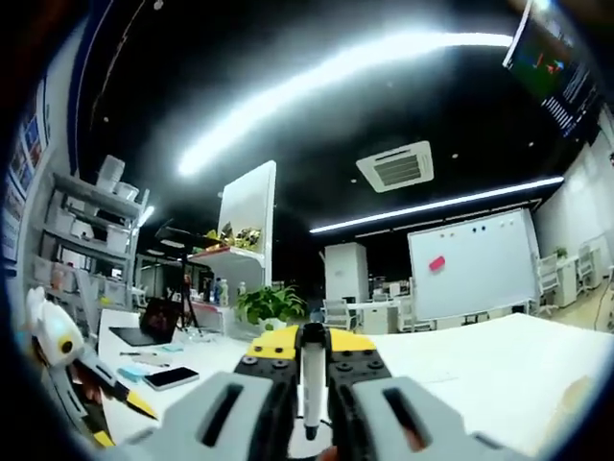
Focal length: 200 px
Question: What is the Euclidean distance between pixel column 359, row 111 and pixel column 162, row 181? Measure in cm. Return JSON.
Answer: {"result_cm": 338.5}

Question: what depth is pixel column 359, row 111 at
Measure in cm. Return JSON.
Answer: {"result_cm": 186.8}

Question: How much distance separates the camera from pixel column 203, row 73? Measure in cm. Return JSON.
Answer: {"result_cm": 125.4}

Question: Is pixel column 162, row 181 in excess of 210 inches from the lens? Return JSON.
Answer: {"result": false}

